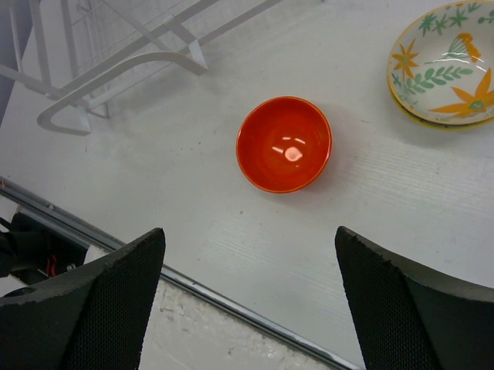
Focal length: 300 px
Determine the physical width of the glossy orange bowl at pixel (x=283, y=140).
A. 2.8 inches
B. 4.2 inches
B. 4.2 inches
What distance separates the glossy orange bowl at pixel (x=283, y=140) from the camera?
A. 25.0 inches
B. 14.3 inches
C. 43.8 inches
D. 76.8 inches
B. 14.3 inches
Between the glossy orange bowl at pixel (x=283, y=140) and the metal strip at pixel (x=60, y=221), how far is it?
A. 16.9 inches
B. 11.7 inches
C. 24.5 inches
D. 35.6 inches
A. 16.9 inches
